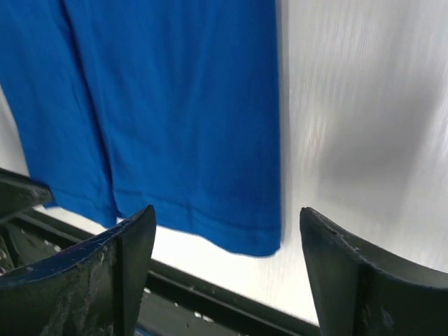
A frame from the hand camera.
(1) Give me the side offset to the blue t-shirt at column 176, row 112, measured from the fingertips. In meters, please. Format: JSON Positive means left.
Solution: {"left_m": 0.030}
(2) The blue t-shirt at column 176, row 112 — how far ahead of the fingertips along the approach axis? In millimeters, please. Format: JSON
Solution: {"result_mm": 59}
